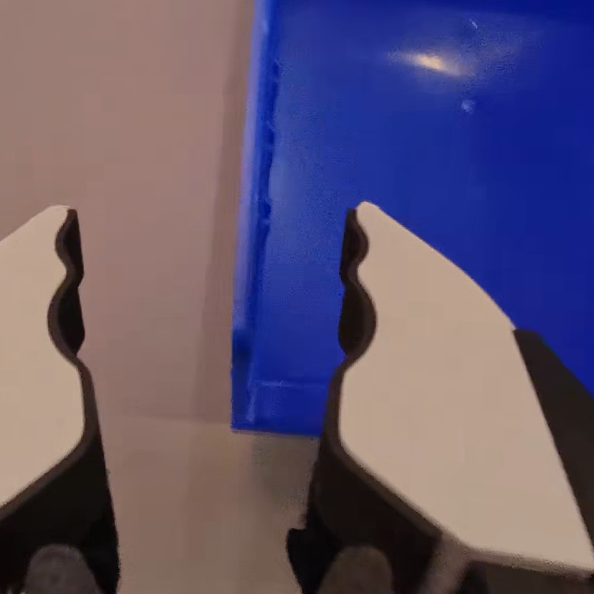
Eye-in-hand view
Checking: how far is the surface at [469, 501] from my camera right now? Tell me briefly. From the viewpoint of this photo, the surface at [469, 501] is 7.0 centimetres away.
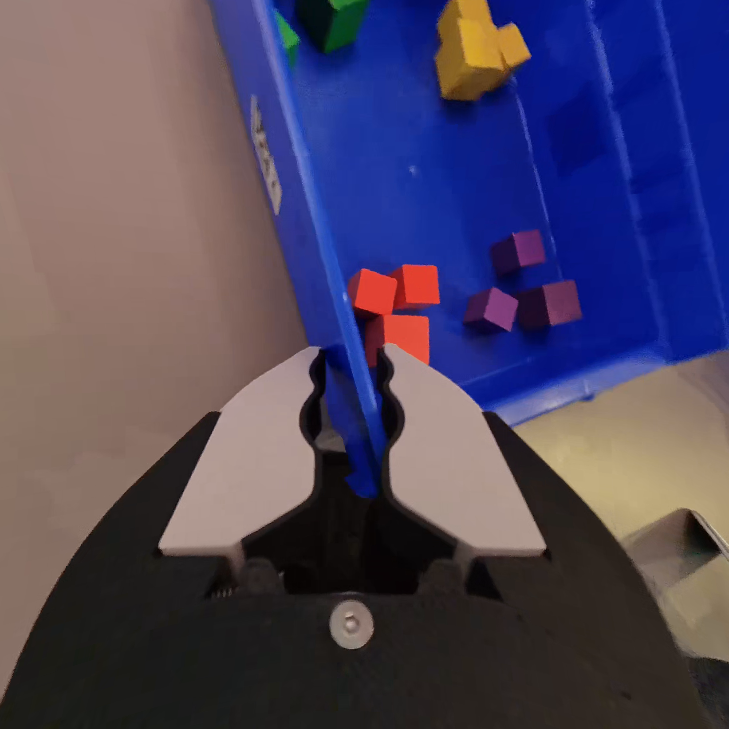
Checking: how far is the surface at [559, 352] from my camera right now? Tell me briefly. From the viewpoint of this photo, the surface at [559, 352] is 23.9 centimetres away.
